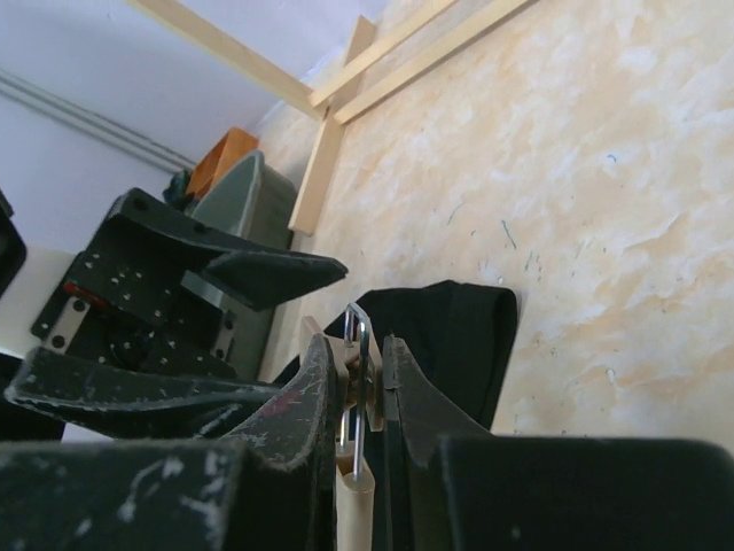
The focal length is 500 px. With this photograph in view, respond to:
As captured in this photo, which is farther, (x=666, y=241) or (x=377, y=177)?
(x=377, y=177)

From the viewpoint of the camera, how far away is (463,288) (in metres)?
0.273

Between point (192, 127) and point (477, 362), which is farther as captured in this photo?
point (192, 127)

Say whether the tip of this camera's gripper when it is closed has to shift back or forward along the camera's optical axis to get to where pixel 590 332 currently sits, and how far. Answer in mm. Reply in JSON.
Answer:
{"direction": "forward", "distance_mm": 66}

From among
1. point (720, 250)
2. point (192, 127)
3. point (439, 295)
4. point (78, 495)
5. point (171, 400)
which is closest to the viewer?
point (78, 495)

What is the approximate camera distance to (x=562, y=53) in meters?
0.298

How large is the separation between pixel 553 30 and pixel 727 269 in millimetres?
207

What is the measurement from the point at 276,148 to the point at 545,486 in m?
0.730

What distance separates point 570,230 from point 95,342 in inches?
9.59

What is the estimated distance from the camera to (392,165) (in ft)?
1.379

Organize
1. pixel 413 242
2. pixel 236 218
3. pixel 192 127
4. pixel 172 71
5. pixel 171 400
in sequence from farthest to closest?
pixel 192 127, pixel 172 71, pixel 236 218, pixel 413 242, pixel 171 400

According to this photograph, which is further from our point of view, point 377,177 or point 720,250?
point 377,177

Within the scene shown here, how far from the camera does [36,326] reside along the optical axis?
0.753 ft

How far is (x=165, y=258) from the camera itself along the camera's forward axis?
27.9 cm

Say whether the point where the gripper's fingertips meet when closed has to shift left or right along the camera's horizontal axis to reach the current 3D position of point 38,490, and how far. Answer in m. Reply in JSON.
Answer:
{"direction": "left", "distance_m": 0.023}

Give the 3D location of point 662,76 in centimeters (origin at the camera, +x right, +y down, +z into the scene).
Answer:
(14.3, -9.7, 23.4)

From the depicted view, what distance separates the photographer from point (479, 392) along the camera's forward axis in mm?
247

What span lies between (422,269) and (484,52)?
0.175 metres

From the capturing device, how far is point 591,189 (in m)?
0.243

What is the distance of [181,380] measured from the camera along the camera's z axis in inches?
8.62

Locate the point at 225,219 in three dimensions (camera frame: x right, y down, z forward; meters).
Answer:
(-0.194, -0.076, 0.690)

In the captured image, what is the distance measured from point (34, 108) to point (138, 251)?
0.787 metres

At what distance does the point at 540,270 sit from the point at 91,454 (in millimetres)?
243

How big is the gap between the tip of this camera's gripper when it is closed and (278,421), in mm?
68

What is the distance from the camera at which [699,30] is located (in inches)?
8.91

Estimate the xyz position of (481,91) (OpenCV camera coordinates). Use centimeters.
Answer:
(8.2, -13.2, 35.4)

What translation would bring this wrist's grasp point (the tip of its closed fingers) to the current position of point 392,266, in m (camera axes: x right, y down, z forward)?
(0.018, -0.028, 0.214)
